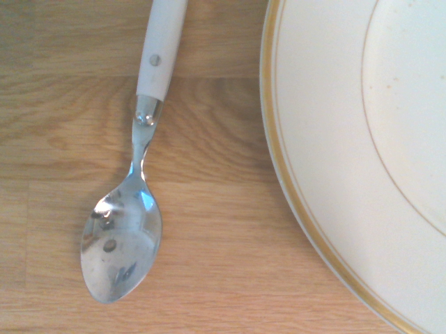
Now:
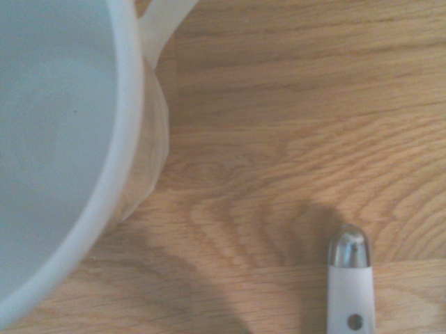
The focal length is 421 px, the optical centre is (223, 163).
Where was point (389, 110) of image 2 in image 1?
out of view
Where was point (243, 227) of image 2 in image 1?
out of view
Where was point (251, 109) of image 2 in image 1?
out of view
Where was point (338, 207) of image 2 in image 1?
out of view
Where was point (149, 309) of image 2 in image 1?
out of view
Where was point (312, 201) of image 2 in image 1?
out of view
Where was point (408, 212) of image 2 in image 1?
out of view
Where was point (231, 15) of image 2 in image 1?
out of view
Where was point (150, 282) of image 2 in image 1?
out of view
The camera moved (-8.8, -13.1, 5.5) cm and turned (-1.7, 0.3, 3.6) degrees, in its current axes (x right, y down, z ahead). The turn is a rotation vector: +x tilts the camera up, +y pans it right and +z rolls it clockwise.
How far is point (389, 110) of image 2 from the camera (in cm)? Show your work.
Match in image 1: out of view, so can't triangulate
Estimated depth ≈ 14.6 cm
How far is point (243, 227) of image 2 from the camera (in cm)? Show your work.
Match in image 1: out of view, so can't triangulate
Estimated depth ≈ 14.6 cm
